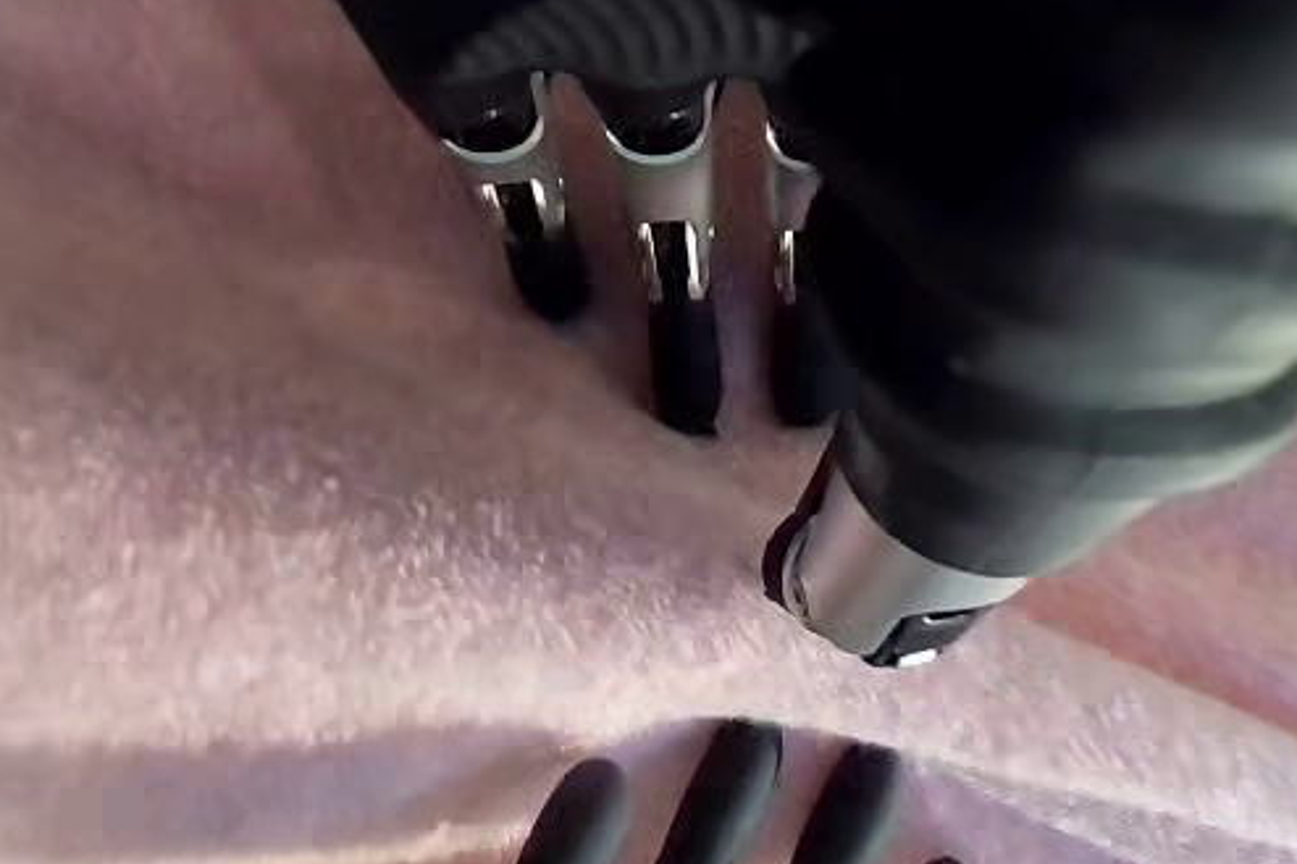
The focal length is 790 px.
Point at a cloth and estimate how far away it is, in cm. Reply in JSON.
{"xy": [292, 547], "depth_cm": 10.9}
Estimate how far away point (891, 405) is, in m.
0.069
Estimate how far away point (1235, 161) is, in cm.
4.7
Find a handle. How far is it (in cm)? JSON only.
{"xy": [728, 791], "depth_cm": 11.6}
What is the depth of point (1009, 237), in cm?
5.4
